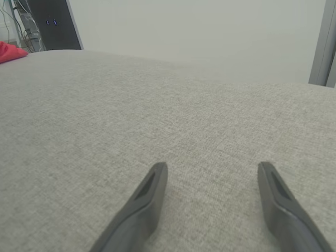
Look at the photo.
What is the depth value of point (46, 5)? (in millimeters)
It's roughly 1972 mm from the lens.
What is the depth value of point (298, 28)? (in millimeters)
It's roughly 475 mm from the lens.
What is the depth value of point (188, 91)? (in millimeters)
It's roughly 214 mm from the lens.
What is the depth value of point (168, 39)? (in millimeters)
It's roughly 738 mm from the lens.
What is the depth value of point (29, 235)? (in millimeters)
It's roughly 97 mm from the lens.
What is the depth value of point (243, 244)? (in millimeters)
It's roughly 78 mm from the lens.
